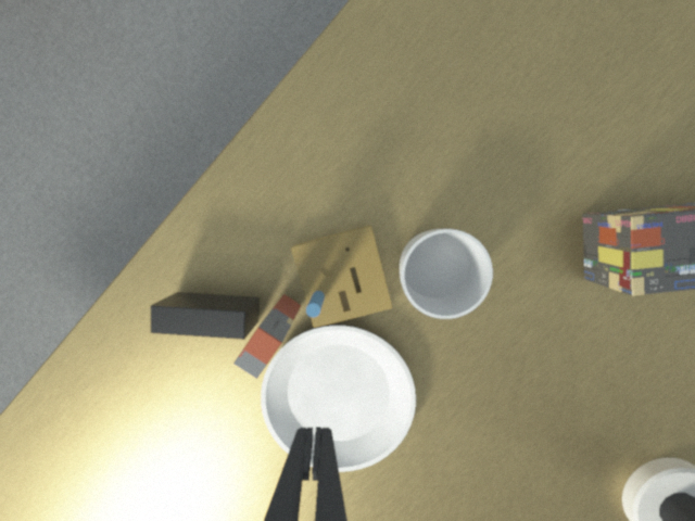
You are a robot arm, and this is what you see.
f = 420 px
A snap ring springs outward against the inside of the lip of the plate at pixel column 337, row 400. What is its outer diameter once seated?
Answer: approx. 5.7 in
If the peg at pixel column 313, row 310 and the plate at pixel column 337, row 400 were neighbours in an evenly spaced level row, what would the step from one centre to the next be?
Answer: approx. 4.2 in
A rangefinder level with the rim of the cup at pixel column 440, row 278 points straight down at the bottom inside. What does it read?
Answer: approx. 2.0 in
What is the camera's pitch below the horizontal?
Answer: approx. 82°
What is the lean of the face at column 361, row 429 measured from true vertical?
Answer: approx. 89°
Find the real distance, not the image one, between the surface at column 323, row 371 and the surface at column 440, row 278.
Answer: approx. 6.0 in
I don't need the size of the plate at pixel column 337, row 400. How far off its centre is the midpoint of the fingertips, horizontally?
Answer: approx. 5.0 in
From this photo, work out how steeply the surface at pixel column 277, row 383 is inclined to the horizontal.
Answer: approx. 36°
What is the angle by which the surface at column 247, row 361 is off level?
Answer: approx. 0°
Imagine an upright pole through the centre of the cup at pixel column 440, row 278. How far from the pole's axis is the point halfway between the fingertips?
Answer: approx. 3.6 in
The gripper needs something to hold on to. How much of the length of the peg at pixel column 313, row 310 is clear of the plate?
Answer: approx. 2.0 in
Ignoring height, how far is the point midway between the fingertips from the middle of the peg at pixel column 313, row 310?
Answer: approx. 1.2 in
